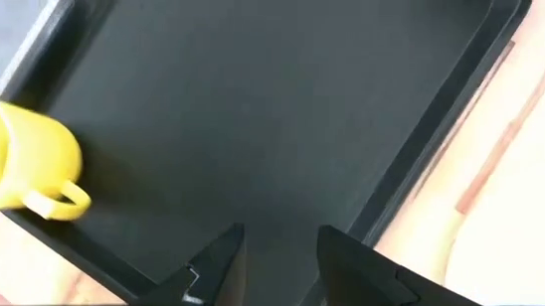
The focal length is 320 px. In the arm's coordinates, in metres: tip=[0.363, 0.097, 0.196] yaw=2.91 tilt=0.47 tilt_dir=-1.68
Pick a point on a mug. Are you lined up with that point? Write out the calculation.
Mug: pixel (39, 154)
Going straight down, the gripper lands at: (277, 226)
Error right in the image ≈ -0.188 m
Error up in the image ≈ 0.058 m
Image right, in the arm's axes = (cos(yaw), sin(yaw)) = (cos(2.91), sin(2.91)) = (-0.973, 0.230)
Image up, in the arm's axes = (-sin(yaw), cos(yaw)) = (-0.230, -0.973)
Move = error right × image right + error up × image up = -0.188 × (-0.973, 0.230) + 0.058 × (-0.230, -0.973) = (0.170, -0.100) m
Goal = tip + move = (0.363, 0.097) + (0.170, -0.100) = (0.533, -0.003) m
Length of the move = √(0.170² + (-0.100)²) = 0.197 m
Lined up (within 0.02 m)? 0.197 ≥ 0.02, so no
